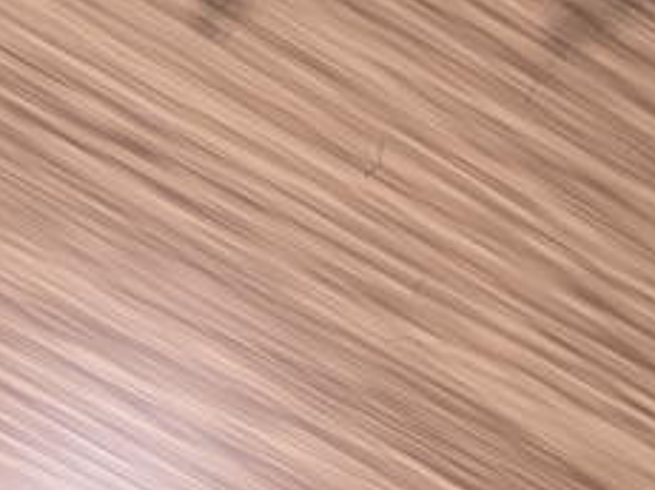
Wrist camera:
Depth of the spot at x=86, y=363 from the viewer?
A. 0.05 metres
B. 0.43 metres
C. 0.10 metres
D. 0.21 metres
D.
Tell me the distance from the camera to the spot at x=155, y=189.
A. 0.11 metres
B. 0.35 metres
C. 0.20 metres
C.
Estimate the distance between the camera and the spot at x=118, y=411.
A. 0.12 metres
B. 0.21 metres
B.
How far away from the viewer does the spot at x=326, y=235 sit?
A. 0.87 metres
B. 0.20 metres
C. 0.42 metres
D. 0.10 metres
B.
